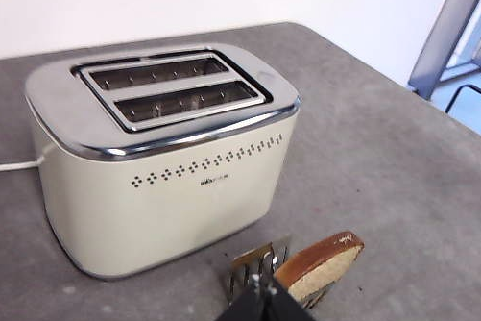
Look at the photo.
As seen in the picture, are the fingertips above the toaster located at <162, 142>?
No.
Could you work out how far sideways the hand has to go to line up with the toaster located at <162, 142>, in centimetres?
8.3 centimetres left or so.
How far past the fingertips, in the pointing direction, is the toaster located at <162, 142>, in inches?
Around 9.3 inches to go.
